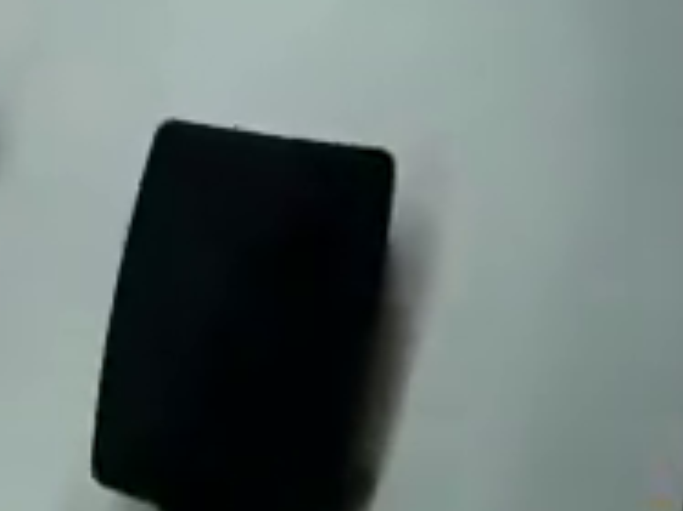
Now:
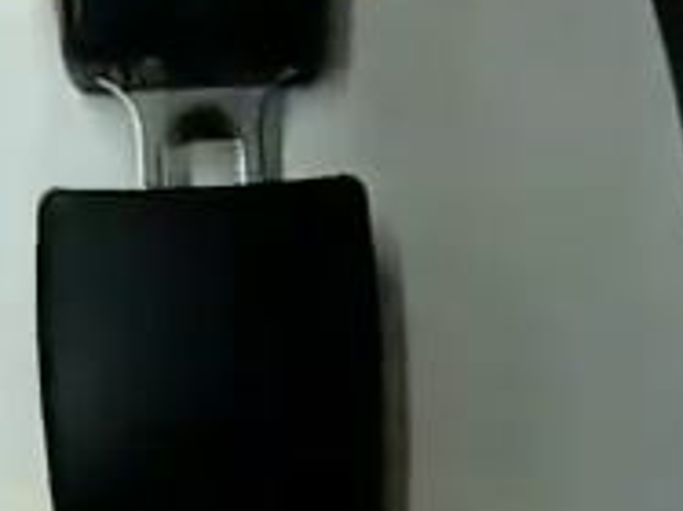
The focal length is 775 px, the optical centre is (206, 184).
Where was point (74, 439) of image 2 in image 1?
[158, 274]
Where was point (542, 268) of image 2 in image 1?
[564, 312]
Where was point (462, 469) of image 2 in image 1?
[449, 446]
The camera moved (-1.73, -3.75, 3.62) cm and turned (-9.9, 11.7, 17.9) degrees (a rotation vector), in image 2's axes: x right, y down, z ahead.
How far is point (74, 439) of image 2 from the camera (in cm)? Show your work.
Match in image 1: (158, 274)
Lens distortion: too large to triangulate
Estimated depth ≈ 10.5 cm
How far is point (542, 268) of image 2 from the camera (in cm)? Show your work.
Match in image 1: (564, 312)
Lens distortion: too large to triangulate
Estimated depth ≈ 14.1 cm
